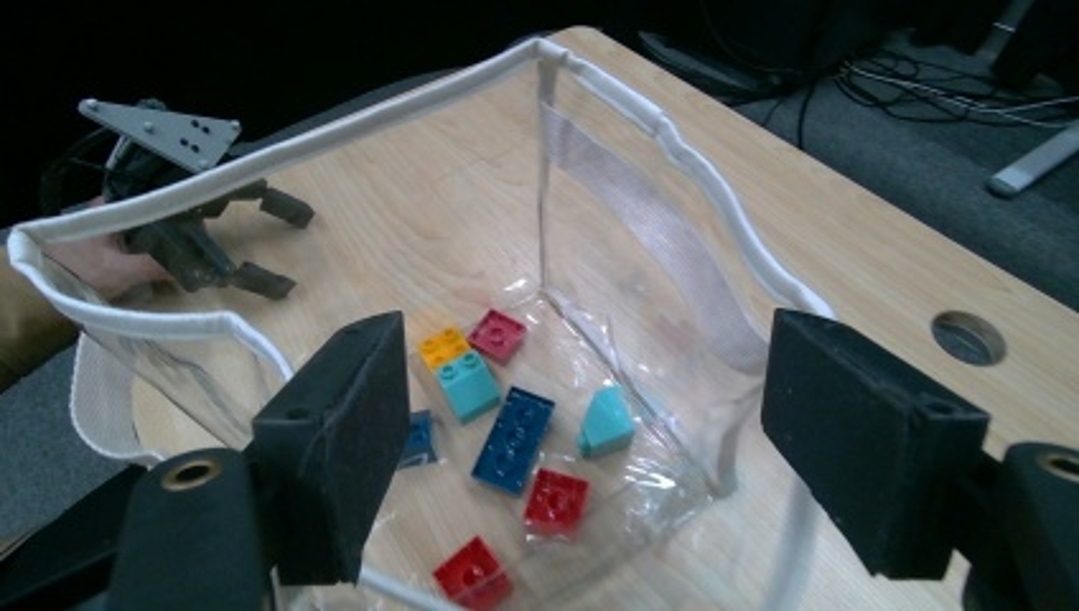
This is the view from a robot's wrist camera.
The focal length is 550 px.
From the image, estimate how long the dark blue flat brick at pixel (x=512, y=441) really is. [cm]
6.4 cm.
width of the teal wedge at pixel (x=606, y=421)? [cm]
About 2.9 cm.
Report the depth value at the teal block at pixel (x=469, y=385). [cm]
Around 36.1 cm.
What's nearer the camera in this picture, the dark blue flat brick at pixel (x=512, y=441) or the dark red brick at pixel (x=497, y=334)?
That would be the dark blue flat brick.
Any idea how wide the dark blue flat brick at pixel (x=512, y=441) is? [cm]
I'd estimate 3.1 cm.
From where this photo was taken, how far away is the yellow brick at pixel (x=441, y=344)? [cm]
The depth is 38.4 cm.
